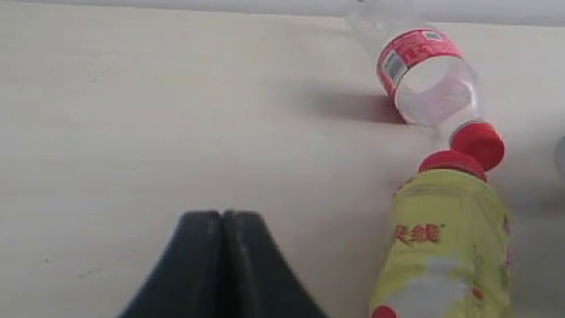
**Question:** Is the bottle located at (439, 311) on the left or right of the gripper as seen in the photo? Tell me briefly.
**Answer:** Right, no doubt.

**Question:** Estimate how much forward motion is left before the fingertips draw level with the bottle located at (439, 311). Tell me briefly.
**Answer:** 146 millimeters or so.

